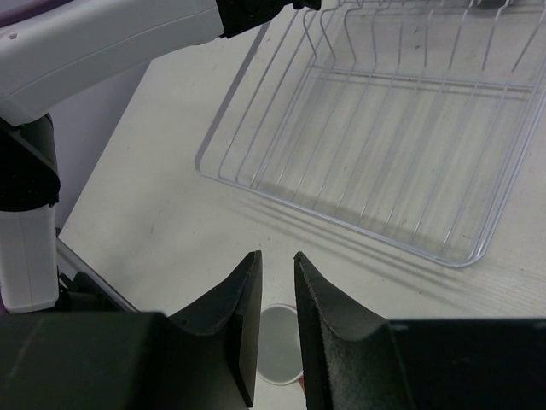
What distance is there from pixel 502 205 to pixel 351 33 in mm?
322

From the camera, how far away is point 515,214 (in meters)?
0.316

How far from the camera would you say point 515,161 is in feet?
1.085

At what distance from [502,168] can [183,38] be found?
0.322 meters

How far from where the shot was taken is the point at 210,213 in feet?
1.665

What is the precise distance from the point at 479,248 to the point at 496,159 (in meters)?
0.095

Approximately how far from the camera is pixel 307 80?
1.632 feet

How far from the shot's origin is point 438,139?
0.376 metres

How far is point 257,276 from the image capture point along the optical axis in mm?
122

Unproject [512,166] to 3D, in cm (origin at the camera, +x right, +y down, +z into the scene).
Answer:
(23.2, -4.4, 33.1)

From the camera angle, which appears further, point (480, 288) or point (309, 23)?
point (309, 23)

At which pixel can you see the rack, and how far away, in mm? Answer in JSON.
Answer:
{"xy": [384, 111], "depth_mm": 420}

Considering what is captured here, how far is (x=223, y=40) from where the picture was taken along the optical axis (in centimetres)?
63.4

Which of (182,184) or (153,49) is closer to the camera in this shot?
(153,49)

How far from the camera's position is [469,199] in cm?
34.0

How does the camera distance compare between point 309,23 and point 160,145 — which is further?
point 160,145

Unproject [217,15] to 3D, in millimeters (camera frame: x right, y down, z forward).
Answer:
(-47, -148, 254)

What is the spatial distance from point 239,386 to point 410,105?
1.312 ft
